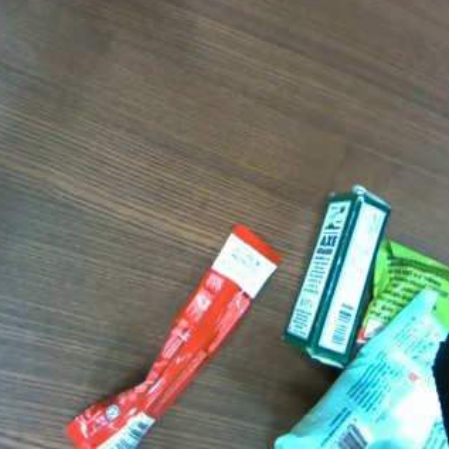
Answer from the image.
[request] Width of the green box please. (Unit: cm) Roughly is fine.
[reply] 4 cm
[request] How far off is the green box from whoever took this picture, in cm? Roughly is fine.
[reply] 25 cm
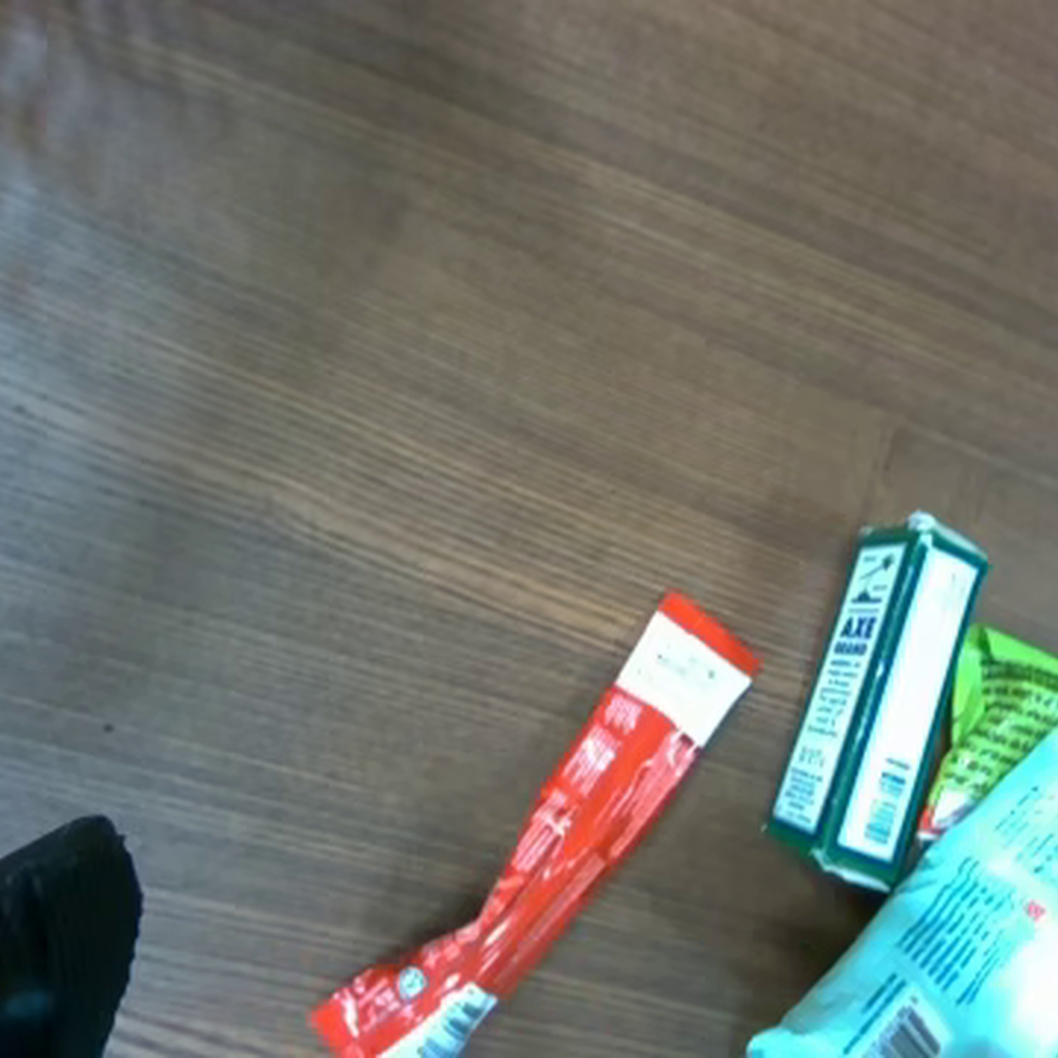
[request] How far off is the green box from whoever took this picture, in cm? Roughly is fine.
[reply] 25 cm
